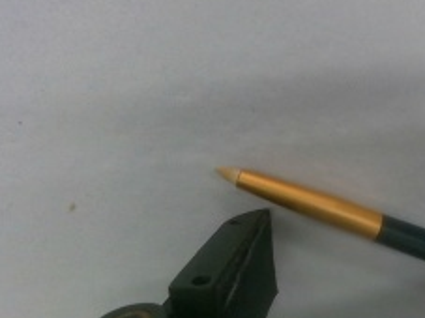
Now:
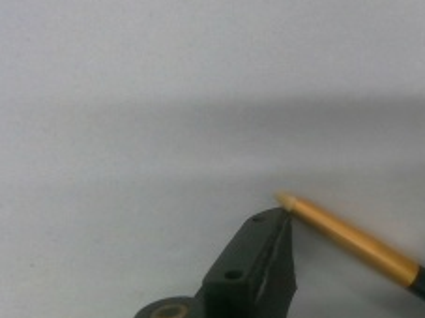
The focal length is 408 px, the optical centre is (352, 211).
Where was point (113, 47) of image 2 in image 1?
out of view
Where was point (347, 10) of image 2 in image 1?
out of view
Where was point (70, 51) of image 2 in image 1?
out of view
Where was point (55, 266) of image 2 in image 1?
[46, 124]
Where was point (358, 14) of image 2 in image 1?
out of view
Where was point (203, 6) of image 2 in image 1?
out of view
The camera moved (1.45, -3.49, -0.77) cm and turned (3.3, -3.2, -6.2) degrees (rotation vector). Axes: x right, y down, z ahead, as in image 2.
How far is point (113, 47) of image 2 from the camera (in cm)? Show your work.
Match in image 1: out of view, so can't triangulate
Estimated depth ~ 9.2 cm
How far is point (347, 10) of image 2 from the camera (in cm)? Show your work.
Match in image 1: out of view, so can't triangulate
Estimated depth ~ 9.5 cm
